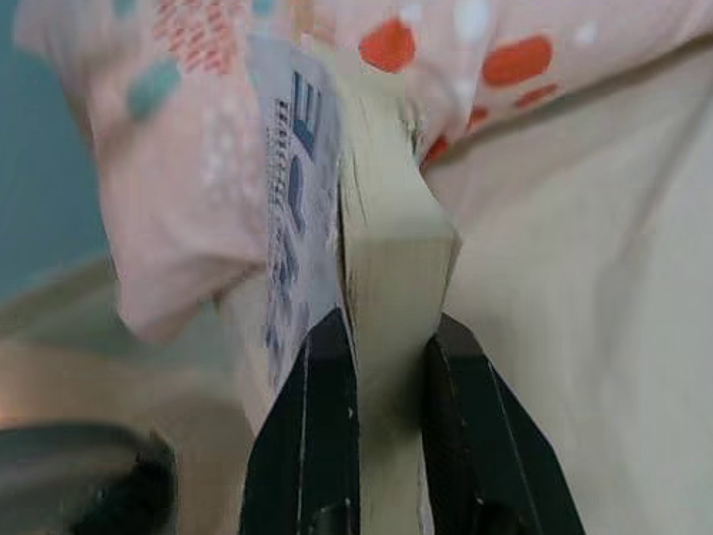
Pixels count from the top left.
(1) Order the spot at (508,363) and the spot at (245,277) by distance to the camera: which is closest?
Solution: The spot at (508,363).
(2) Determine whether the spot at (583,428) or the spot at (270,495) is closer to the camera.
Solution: The spot at (270,495).
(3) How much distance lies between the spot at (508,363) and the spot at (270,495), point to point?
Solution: About 24.3 cm.
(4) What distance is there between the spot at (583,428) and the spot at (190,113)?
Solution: About 24.7 cm.
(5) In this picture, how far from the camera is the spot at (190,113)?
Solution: About 30.0 cm.
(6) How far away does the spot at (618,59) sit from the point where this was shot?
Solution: About 33.6 cm.
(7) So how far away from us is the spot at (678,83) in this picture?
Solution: About 36.8 cm.
